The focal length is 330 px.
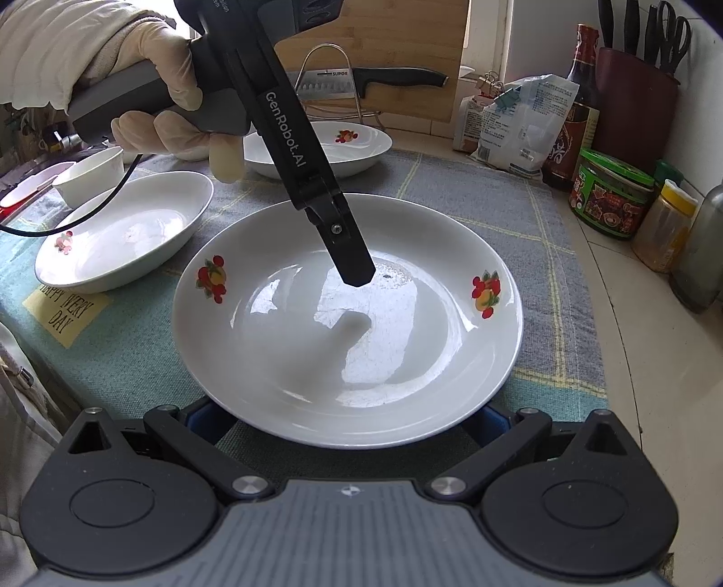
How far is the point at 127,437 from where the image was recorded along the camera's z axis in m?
0.07

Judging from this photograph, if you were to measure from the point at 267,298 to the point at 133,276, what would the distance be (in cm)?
11.0

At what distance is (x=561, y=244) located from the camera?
26.9 cm

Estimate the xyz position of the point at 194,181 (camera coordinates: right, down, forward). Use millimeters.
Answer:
(-148, -123, 279)

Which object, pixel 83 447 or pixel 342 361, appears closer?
pixel 83 447

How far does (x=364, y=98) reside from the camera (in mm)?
406

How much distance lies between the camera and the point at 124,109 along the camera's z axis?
137 millimetres

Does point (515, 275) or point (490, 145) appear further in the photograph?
point (490, 145)

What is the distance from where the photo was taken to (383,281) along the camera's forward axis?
0.622 ft

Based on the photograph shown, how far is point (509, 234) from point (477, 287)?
0.14m

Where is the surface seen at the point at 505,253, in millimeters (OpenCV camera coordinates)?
(127, -47, 251)

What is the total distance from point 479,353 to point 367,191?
22.9 cm

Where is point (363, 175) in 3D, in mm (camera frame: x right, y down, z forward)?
(15, -147, 348)

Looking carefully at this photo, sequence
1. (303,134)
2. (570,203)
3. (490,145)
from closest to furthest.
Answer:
(303,134) < (570,203) < (490,145)

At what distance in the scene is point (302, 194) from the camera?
12.8cm

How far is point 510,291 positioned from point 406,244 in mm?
78

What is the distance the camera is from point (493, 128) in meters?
0.37

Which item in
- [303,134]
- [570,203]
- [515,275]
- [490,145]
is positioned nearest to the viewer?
[303,134]

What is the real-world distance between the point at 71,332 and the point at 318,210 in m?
0.20

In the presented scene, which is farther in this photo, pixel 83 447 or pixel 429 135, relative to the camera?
pixel 429 135

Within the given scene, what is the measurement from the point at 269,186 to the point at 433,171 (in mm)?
190

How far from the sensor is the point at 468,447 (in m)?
0.14

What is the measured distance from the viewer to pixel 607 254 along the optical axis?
0.873 feet
